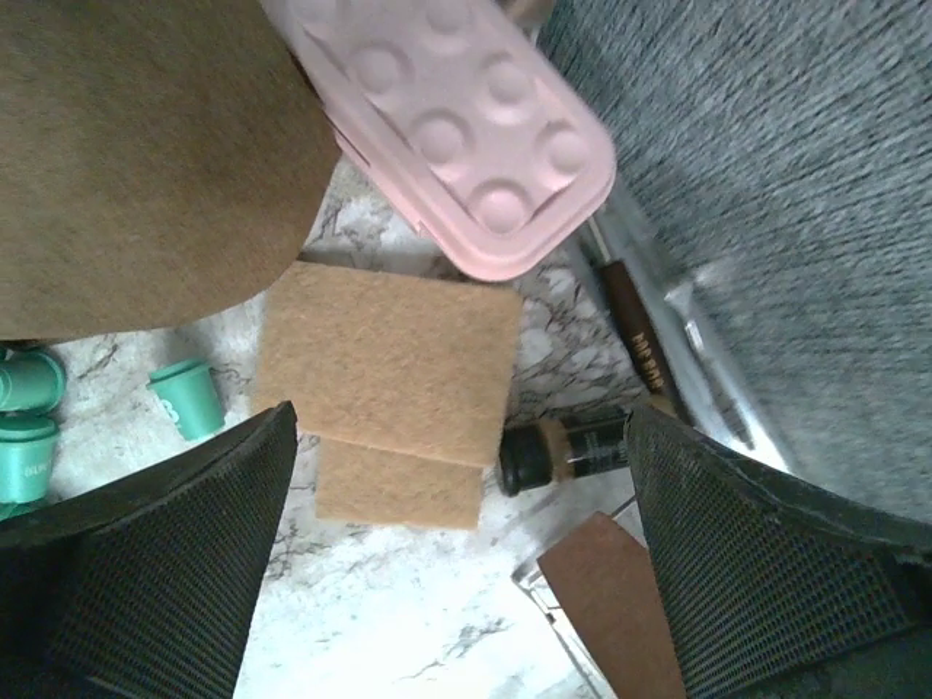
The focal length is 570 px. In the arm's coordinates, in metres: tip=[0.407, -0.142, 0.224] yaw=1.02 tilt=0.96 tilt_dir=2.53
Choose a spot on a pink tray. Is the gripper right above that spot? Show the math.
Pink tray: at (460, 123)
Going straight down, the gripper lands at: (432, 408)
Gap right in the image ≈ 0.013 m
Gap up in the image ≈ 0.149 m
Image right, in the arm's axes = (cos(yaw), sin(yaw)) = (cos(1.02), sin(1.02)) = (0.523, 0.852)
Image up, in the arm's axes = (-sin(yaw), cos(yaw)) = (-0.852, 0.523)
Move = gap right × image right + gap up × image up = 0.013 × (0.523, 0.852) + 0.149 × (-0.852, 0.523) = (-0.120, 0.089) m
Target = tip + move = (0.407, -0.142) + (-0.120, 0.089) = (0.287, -0.053) m
Length of the move = √((-0.120)² + 0.089²) = 0.149 m
Lined up (within 0.02 m)? 0.149 ≥ 0.02, so no
